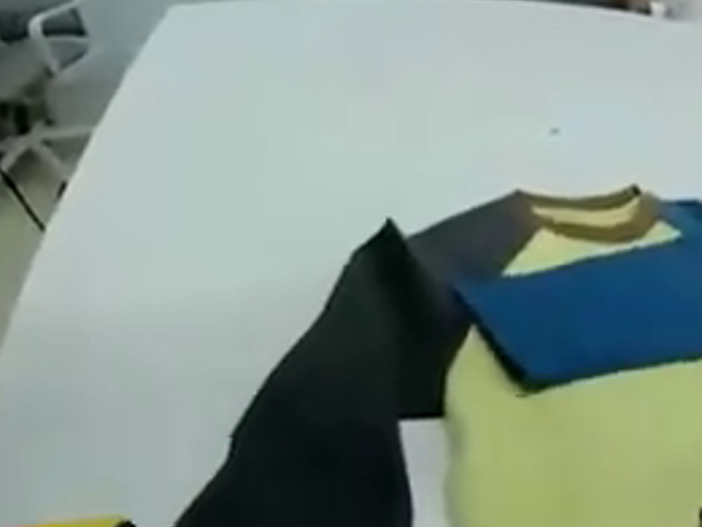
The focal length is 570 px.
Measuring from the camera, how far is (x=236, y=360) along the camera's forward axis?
0.326 metres

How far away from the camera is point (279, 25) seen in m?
0.837

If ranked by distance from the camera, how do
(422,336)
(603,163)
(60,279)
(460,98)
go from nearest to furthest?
(422,336) → (60,279) → (603,163) → (460,98)

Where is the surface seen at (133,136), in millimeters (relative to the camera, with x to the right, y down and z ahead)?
(-223, -128, 545)

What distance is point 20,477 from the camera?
0.257 m

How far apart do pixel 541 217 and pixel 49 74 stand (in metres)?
1.729

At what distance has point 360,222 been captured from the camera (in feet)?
1.412

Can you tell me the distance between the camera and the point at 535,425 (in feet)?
0.945

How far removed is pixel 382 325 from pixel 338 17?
0.685 meters

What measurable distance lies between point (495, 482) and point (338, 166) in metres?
0.313

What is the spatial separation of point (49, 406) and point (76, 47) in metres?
1.881

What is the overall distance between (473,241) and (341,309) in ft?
0.397

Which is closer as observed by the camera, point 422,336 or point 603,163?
point 422,336

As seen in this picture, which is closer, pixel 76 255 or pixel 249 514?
pixel 249 514

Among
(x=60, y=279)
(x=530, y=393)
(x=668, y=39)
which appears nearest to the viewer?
(x=530, y=393)

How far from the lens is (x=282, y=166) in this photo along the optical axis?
1.621ft

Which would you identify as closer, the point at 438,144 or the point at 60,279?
the point at 60,279

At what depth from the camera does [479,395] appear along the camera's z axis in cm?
30.4

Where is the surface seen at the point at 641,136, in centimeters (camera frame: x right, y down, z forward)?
(32.2, -14.3, 57.0)

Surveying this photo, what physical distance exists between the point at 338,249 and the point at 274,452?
6.68 inches

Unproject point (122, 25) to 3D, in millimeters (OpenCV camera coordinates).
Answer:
(-1035, -1049, 2258)

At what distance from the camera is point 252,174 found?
48.4 centimetres

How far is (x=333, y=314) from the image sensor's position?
341 millimetres
